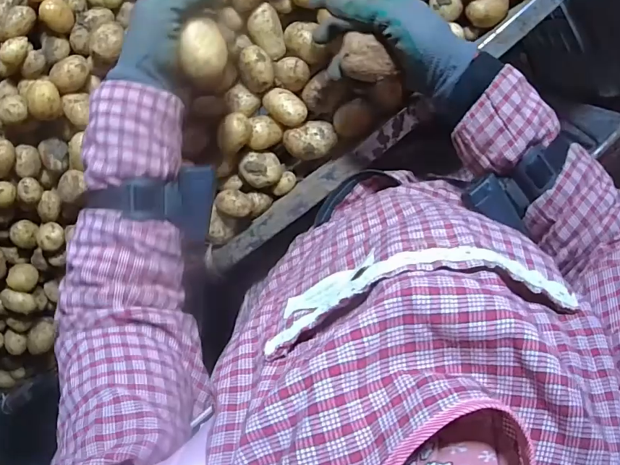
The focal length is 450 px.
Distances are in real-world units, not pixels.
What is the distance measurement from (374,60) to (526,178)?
0.550 ft

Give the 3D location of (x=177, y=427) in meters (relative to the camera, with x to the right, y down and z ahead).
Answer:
(-0.081, 0.130, 0.264)

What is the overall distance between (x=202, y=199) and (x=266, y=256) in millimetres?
202

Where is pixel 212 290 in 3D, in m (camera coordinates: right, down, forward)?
(-0.134, 0.080, 0.601)

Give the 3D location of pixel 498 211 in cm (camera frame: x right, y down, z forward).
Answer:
(16.5, -1.6, 36.1)

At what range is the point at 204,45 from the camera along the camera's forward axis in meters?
0.373

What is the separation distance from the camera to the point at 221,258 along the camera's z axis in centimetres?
59.1

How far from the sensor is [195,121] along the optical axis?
0.522 m

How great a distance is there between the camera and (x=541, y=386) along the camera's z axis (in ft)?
0.558

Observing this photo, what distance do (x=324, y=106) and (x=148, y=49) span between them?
23.4cm

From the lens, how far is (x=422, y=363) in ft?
0.658

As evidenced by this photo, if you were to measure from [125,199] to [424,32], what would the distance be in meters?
0.297

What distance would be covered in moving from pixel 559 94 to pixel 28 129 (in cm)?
140.0

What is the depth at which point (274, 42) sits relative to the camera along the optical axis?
1.648 ft

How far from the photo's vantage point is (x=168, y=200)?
39.2 centimetres

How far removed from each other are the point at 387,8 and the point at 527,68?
4.023ft

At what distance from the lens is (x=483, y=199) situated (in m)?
0.357

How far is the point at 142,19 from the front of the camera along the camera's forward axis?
0.349m
